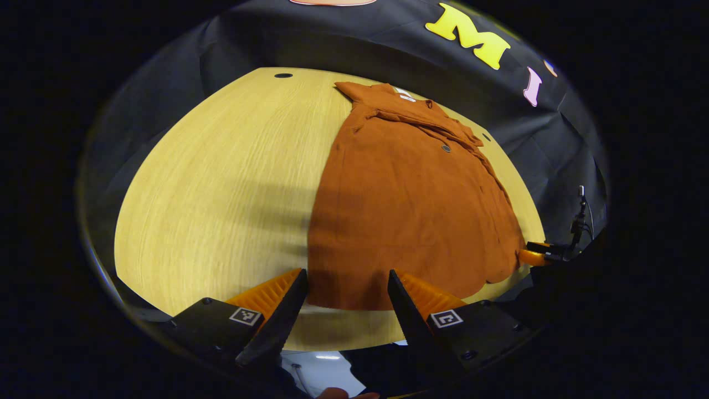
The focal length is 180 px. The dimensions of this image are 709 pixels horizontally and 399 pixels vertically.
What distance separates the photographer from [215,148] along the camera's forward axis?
0.175 metres

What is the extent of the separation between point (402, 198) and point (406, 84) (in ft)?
1.910

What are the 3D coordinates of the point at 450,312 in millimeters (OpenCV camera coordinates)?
(51, 64, 66)

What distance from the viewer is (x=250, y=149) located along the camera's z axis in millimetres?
190

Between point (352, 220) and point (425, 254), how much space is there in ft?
0.298

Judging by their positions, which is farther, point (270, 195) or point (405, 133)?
point (405, 133)

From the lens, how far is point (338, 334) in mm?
115

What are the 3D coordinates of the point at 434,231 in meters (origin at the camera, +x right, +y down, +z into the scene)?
(0.098, 0.038, 0.194)

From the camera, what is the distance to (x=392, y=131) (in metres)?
0.282

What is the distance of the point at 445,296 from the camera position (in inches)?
3.60

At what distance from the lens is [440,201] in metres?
0.224

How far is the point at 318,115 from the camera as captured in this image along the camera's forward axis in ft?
0.866

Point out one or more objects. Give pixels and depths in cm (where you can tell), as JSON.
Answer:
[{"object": "black cloth wall", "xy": [343, 39]}, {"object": "pale wooden table", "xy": [221, 183], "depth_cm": 15.6}, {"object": "dark button", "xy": [446, 148], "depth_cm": 31.5}]

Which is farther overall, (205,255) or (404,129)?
(404,129)

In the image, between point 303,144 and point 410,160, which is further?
point 410,160

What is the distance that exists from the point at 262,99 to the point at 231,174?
0.224m

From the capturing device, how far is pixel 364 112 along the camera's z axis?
0.937 ft

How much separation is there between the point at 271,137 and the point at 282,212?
5.21 inches
